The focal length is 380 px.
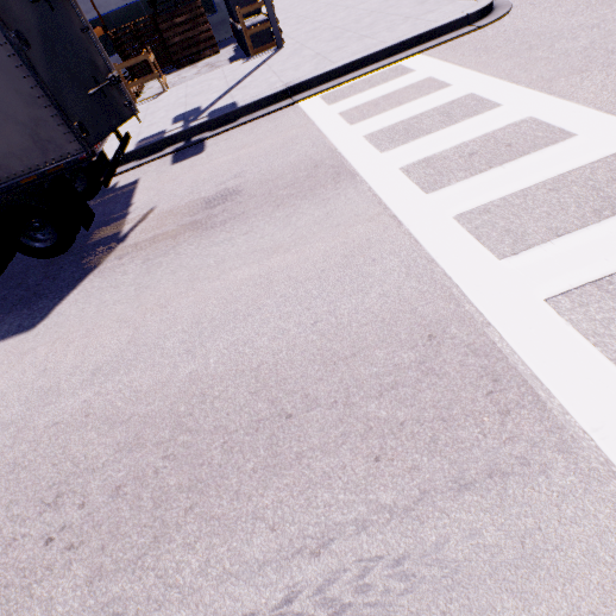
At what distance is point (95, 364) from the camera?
4046 mm

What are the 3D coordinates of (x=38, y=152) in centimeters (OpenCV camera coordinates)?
(-375, -217, 516)

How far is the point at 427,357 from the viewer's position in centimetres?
297

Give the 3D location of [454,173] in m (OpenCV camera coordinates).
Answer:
(1.78, -1.65, 4.59)

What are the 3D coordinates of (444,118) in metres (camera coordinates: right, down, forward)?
(2.06, -2.88, 5.68)

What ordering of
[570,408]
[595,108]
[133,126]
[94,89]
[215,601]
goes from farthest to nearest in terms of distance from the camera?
[133,126]
[94,89]
[595,108]
[570,408]
[215,601]

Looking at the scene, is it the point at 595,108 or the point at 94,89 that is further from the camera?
the point at 94,89

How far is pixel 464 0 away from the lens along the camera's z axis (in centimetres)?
915

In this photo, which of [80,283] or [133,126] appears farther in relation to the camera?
[133,126]

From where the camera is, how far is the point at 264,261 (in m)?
4.46

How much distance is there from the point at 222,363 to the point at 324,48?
9.93m

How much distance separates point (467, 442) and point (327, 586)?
118 cm

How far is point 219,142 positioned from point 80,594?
7.62 m

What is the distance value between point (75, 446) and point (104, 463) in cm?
42

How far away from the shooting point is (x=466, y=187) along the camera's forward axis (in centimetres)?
433

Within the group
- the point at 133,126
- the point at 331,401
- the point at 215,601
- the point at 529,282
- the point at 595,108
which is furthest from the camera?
the point at 133,126

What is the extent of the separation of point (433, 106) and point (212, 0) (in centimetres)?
1630

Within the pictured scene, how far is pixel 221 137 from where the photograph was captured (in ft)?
26.5

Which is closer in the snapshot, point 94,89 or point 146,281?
point 146,281

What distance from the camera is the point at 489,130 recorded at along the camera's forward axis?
5.05 meters

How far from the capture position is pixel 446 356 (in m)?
2.93

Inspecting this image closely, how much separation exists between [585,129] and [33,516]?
6720mm

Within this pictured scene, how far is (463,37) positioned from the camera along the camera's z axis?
8.06 m
